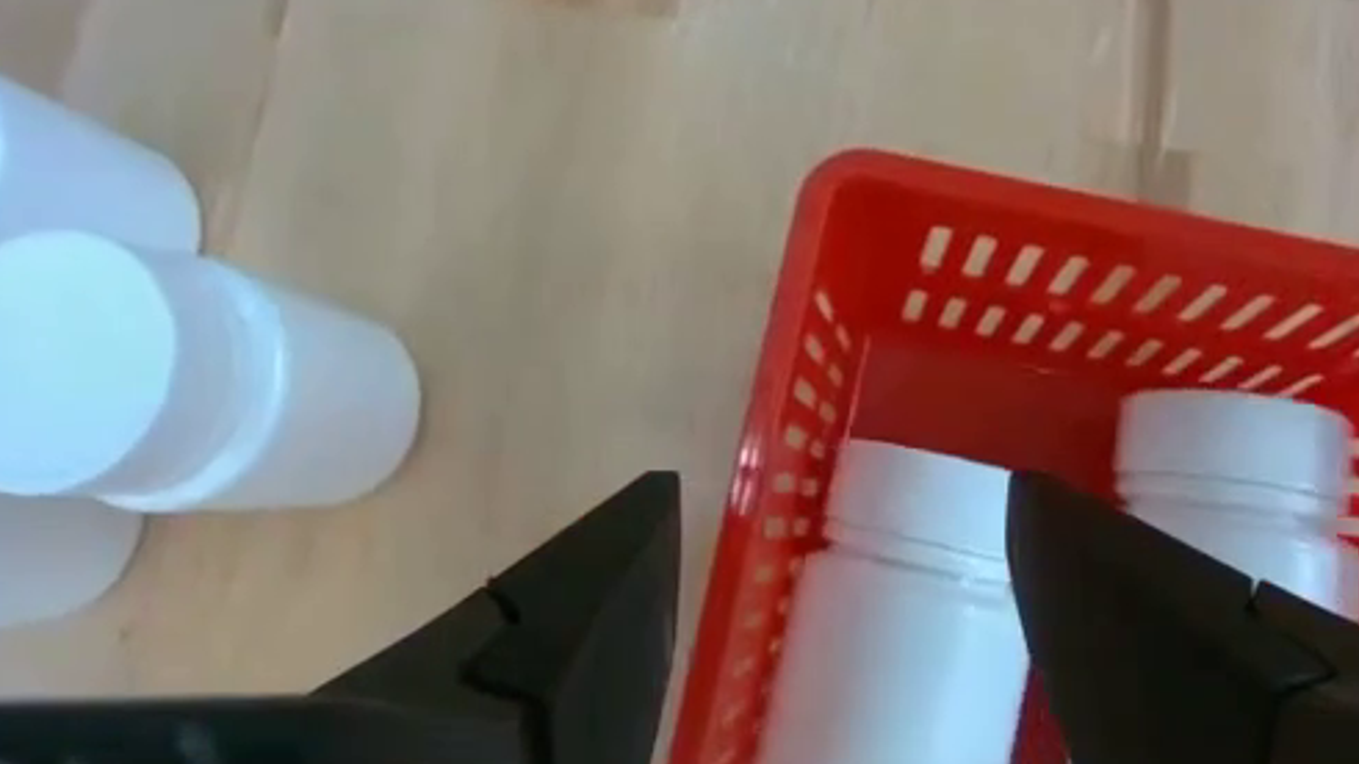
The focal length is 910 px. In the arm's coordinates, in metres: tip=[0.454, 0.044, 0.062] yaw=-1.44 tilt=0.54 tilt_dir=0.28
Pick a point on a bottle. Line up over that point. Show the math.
Bottle: pixel (895, 651)
Going straight down, the gripper lands at: (865, 518)
Gap right in the image ≈ 0.004 m
Gap up in the image ≈ -0.020 m
Image right, in the arm's axes = (cos(yaw), sin(yaw)) = (cos(-1.44), sin(-1.44)) = (0.130, -0.991)
Image up, in the arm's axes = (-sin(yaw), cos(yaw)) = (0.991, 0.130)
Move = gap right * image right + gap up * image up = 0.004 * (0.130, -0.991) + (-0.020) * (0.991, 0.130) = (-0.019, -0.007) m
Target = tip + move = (0.454, 0.044) + (-0.019, -0.007) = (0.435, 0.037) m
Distance to move = sqrt((-0.019)^2 + (-0.007)^2) = 0.02025 m
Lined up before the move (within 0.02 m)? 0.02025 >= 0.02, so no
